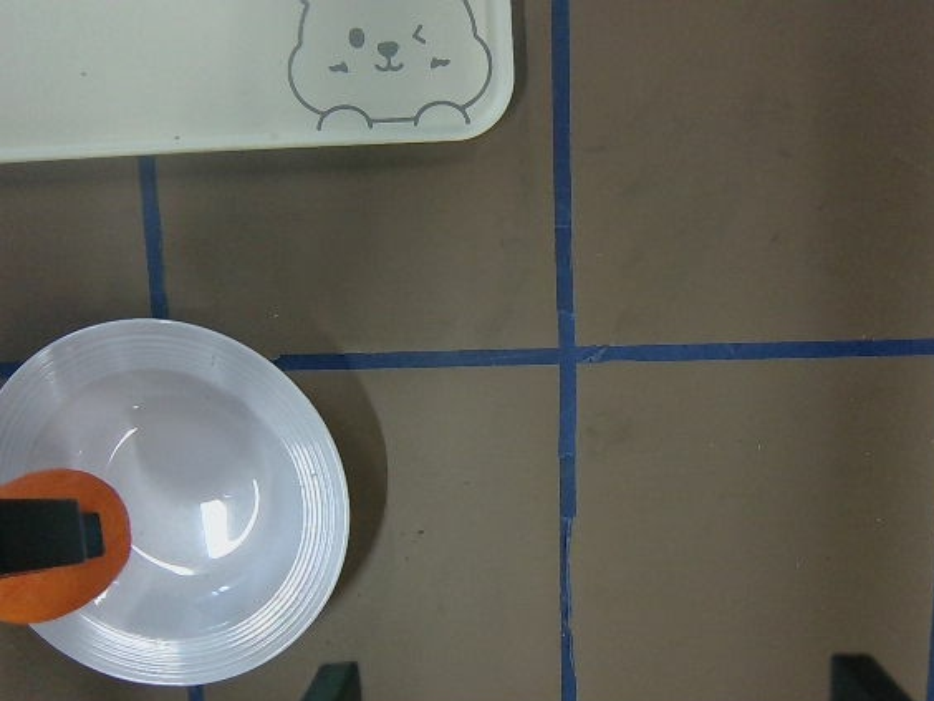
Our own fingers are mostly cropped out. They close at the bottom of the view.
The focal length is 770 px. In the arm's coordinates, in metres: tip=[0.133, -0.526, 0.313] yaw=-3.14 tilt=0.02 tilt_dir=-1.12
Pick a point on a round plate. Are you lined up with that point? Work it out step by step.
Round plate: at (219, 456)
Going straight down, the gripper lands at: (558, 441)
Offset right in the picture ≈ -0.208 m
Offset up in the picture ≈ -0.004 m
Picture right, in the arm's axes = (cos(yaw), sin(yaw)) = (cos(-3.14), sin(-3.14)) = (-1.000, -0.002)
Picture up, in the arm's axes = (-sin(yaw), cos(yaw)) = (0.002, -1.000)
Move = offset right × picture right + offset up × picture up = -0.208 × (-1.000, -0.002) + (-0.004) × (0.002, -1.000) = (0.208, 0.004) m
Target = tip + move = (0.133, -0.526) + (0.208, 0.004) = (0.341, -0.522) m
Distance to move = √(0.208² + 0.004²) = 0.208 m
Lined up (within 0.02 m)? 0.208 ≥ 0.02, so no
